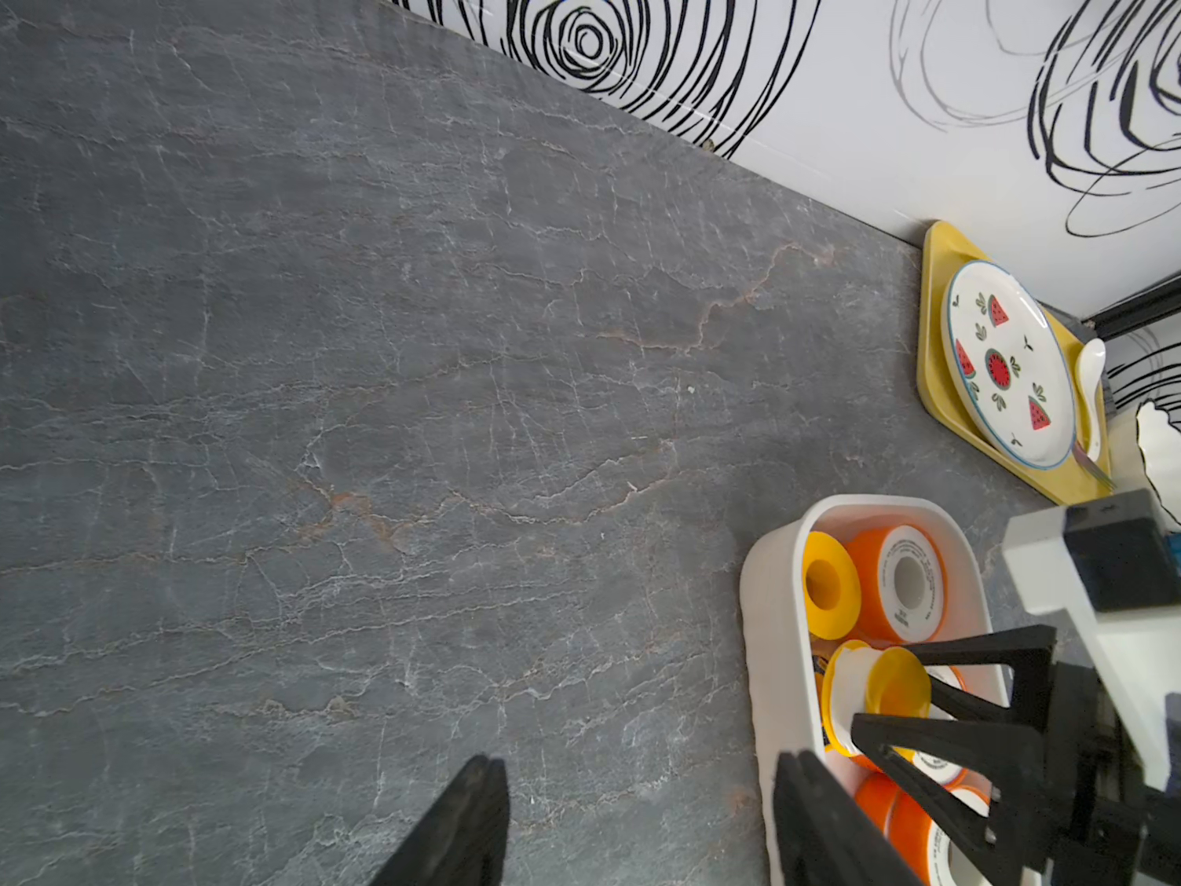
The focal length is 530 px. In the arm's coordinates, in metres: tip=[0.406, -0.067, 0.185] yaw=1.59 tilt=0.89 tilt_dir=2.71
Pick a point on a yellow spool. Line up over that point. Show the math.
Yellow spool: pixel (830, 580)
Spot straight below the gripper: (459, 702)
Error right in the picture: about 0.201 m
Error up in the picture: about 0.057 m
Picture right, in the arm's axes = (cos(yaw), sin(yaw)) = (cos(1.59), sin(1.59)) = (-0.019, 1.000)
Picture up, in the arm's axes = (-sin(yaw), cos(yaw)) = (-1.000, -0.019)
Move = error right * picture right + error up * picture up = 0.201 * (-0.019, 1.000) + 0.057 * (-1.000, -0.019) = (-0.061, 0.200) m
New position = tip + move = (0.406, -0.067) + (-0.061, 0.200) = (0.345, 0.133) m
Distance to move = sqrt((-0.061)^2 + 0.200^2) = 0.209 m
Already lined up (within 0.02 m)? 0.209 >= 0.02, so no
